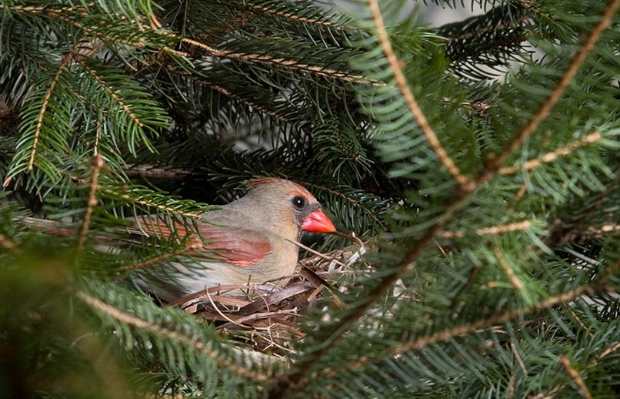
> Measure the bird @ (221, 239) for me, longest side. (in millimetres) Answer in JSON.
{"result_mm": 213}
> In the real world, how long is the nest? (in millimetres) Answer in JSON.
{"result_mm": 103}
> What's the z-distance of the nest from the camera? (in millimetres) Answer in JSON.
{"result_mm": 675}
